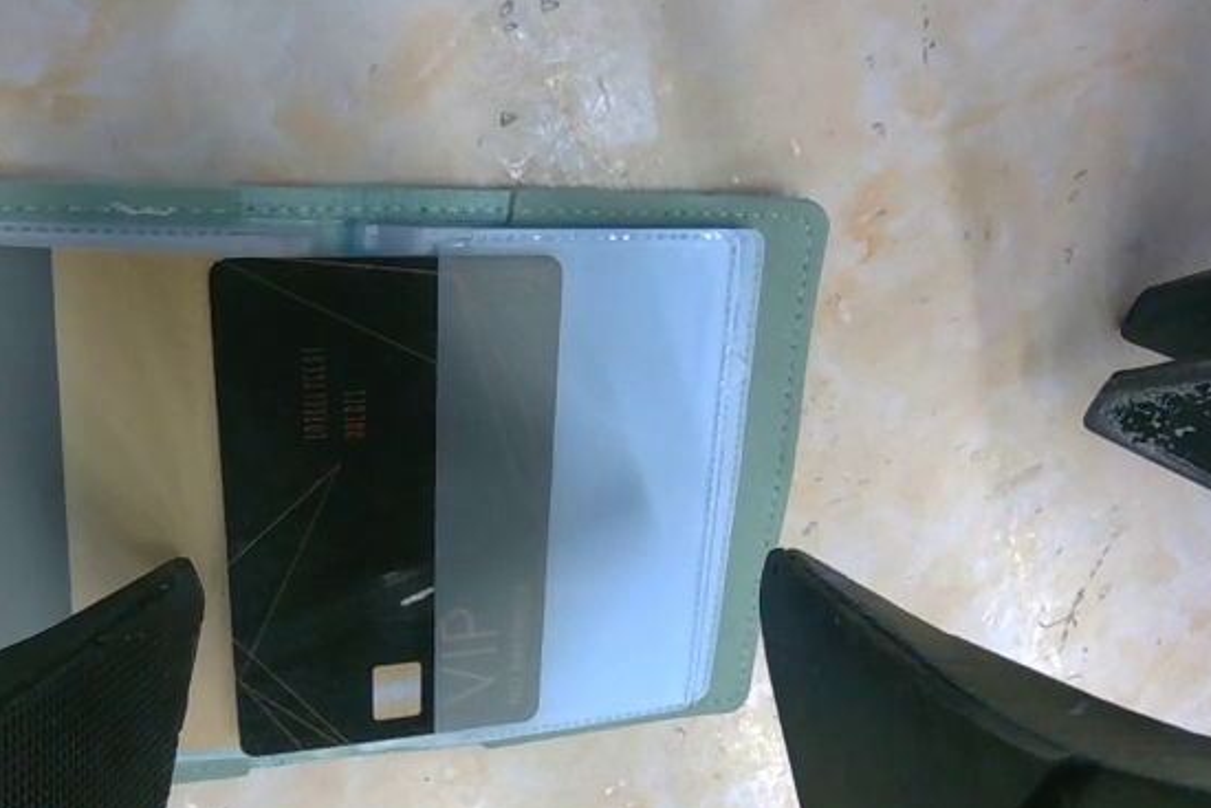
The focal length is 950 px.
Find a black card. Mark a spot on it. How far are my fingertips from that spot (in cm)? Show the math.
Where the fingertips would meet: at (486, 575), depth ≈ 14.9 cm
Black card: at (324, 324), depth ≈ 14.6 cm
Forward = object depth − fingertip depth = 14.6 − 14.9 = -0.3 cm
Right of the fingertips ≈ -2.5 cm
Down from the fingertips ≈ -3.9 cm
Total distance = √(forward² + right² + down²) = √((-0.3)² + (-2.5)² + (-3.9)²) = 4.6 cm
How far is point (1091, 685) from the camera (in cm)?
24.1
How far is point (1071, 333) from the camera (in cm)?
20.0
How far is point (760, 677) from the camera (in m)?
0.206
